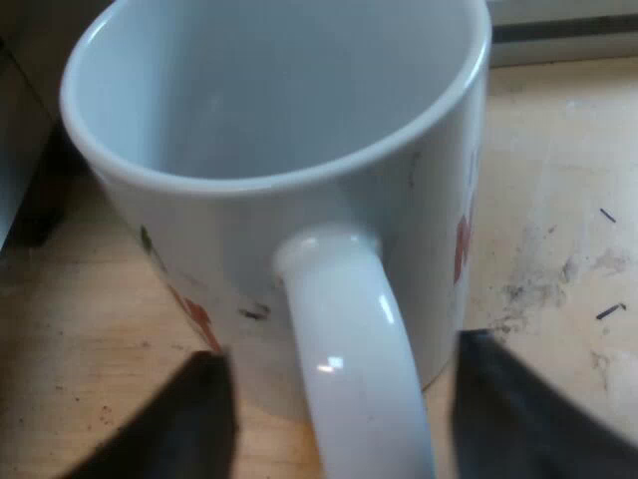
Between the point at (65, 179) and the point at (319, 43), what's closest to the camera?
The point at (319, 43)
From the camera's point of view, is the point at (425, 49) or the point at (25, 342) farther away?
The point at (25, 342)
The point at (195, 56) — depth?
15.1 cm
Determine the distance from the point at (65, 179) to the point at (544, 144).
18.4 cm
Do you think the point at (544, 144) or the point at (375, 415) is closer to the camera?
The point at (375, 415)
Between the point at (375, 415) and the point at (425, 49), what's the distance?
8.7 cm
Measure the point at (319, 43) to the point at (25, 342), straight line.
13.2 cm
